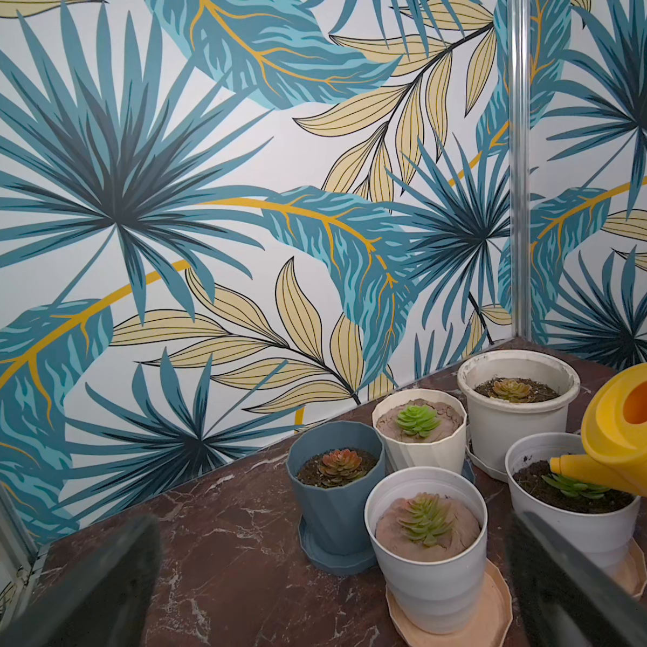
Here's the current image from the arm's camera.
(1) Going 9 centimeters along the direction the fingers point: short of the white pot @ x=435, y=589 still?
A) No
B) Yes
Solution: B
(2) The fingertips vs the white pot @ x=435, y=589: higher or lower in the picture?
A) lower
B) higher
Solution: B
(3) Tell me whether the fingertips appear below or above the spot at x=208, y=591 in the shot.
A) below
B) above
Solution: B
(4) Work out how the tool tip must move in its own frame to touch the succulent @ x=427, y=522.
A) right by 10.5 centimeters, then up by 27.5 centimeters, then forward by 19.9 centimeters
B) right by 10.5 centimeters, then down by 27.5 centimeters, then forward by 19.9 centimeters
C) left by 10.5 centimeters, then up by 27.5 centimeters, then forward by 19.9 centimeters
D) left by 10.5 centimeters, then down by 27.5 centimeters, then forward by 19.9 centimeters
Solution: B
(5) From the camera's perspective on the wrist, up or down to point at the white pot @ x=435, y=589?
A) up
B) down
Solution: B
